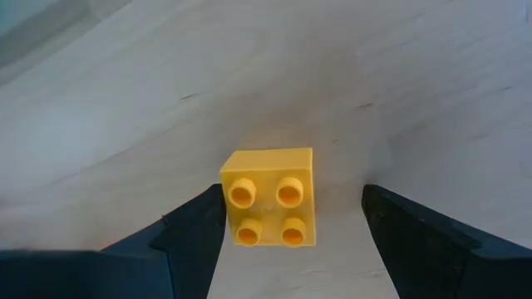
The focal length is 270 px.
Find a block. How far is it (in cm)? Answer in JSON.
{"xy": [267, 175], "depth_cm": 9.2}
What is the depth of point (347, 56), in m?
0.090
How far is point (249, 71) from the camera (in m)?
0.097
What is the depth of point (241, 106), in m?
0.102
